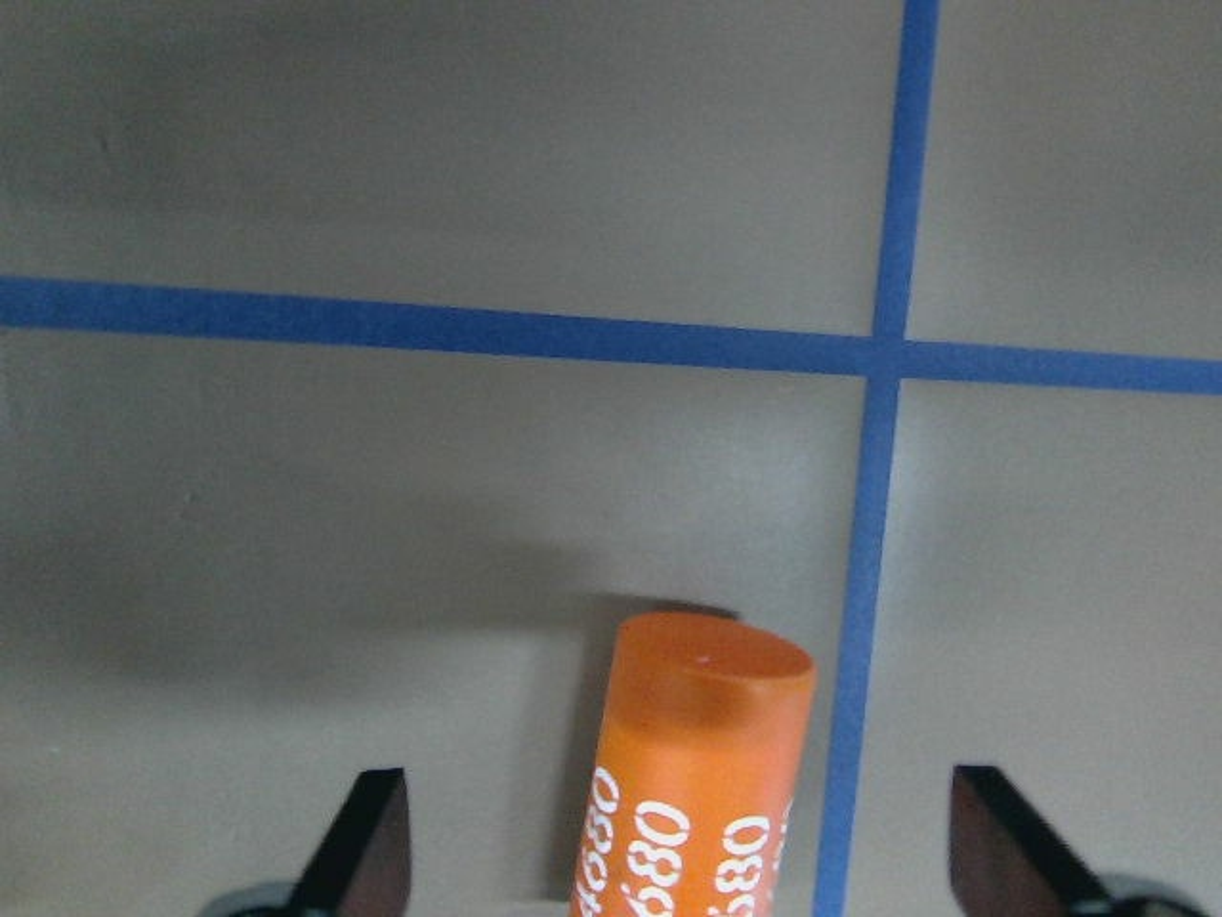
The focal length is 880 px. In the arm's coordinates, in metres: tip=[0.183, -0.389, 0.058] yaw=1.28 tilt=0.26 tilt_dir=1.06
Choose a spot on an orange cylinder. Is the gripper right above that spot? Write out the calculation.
Orange cylinder: pixel (711, 696)
Spot straight below the gripper: (633, 701)
Error right in the picture ≈ 0.014 m
Error up in the picture ≈ 0.004 m
Picture right, in the arm's axes = (cos(yaw), sin(yaw)) = (cos(1.28), sin(1.28)) = (0.287, 0.958)
Picture up, in the arm's axes = (-sin(yaw), cos(yaw)) = (-0.958, 0.287)
Move = error right * picture right + error up * picture up = 0.014 * (0.287, 0.958) + 0.004 * (-0.958, 0.287) = (0.000, 0.015) m
Target = tip + move = (0.183, -0.389) + (0.000, 0.015) = (0.183, -0.374) m
Distance to move = sqrt(0.000^2 + 0.015^2) = 0.015 m
Lined up (within 0.02 m)? 0.015 < 0.02, so yes
